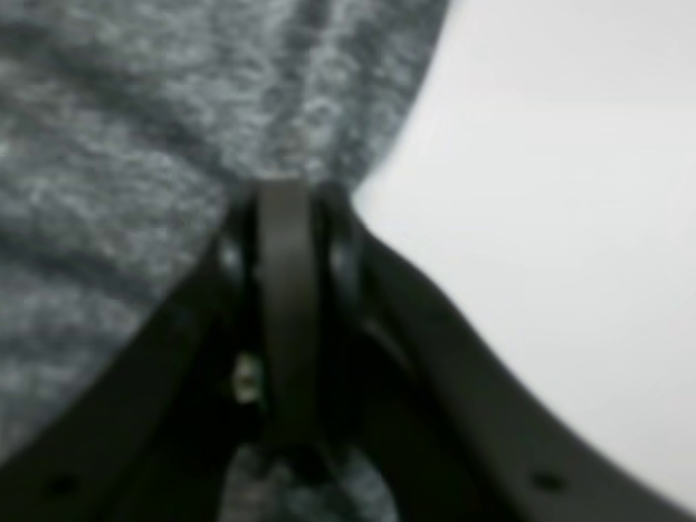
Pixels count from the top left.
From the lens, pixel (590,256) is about 0.11m away.
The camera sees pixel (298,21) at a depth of 0.12m.
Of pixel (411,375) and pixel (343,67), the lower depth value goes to pixel (411,375).
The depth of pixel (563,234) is 0.11m.
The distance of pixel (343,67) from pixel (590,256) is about 0.06m.
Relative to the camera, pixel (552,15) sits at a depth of 0.12m.
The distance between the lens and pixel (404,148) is 0.11m.
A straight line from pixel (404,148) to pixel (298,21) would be 0.03m long.
